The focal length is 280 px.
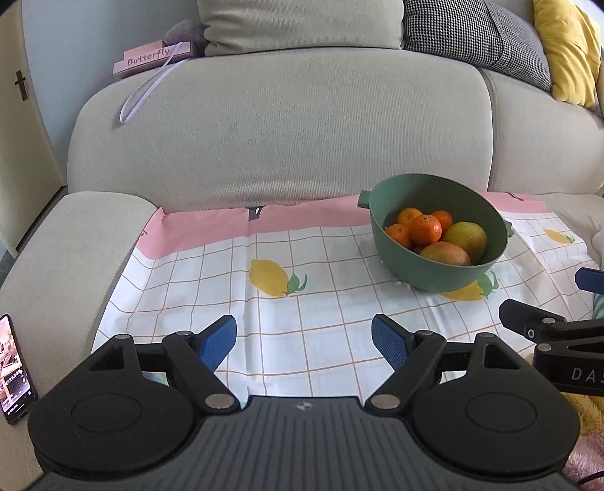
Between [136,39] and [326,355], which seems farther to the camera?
[136,39]

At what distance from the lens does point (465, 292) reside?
0.335m

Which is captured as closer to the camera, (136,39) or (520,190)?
(136,39)

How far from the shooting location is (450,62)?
0.468 m

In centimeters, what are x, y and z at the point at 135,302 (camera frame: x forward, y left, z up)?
(35.3, 24.6, -7.3)

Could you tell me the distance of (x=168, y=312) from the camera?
13.04 inches

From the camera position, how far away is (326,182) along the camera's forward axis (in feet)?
1.712

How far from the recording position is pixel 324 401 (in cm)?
6.1

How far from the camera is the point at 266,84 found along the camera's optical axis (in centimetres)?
44.3

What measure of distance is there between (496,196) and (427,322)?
0.381 metres

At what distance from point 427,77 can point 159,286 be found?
62.8cm

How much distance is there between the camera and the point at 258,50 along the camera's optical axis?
1.439 feet

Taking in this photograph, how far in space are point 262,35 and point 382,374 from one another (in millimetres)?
587

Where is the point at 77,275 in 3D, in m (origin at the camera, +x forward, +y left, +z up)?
(0.326, 0.347, -0.035)

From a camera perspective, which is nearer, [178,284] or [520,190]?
[178,284]

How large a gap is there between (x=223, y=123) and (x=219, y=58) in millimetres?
148

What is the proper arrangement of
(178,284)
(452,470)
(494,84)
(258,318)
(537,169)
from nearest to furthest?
(452,470), (258,318), (178,284), (494,84), (537,169)

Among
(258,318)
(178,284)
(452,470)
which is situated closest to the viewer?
(452,470)

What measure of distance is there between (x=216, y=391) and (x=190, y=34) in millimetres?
656

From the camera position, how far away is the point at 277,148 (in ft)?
1.597

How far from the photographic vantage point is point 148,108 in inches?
16.85

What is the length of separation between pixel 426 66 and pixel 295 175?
0.373 metres

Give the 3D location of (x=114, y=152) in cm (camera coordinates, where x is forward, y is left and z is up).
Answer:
(44.8, 38.5, 20.3)
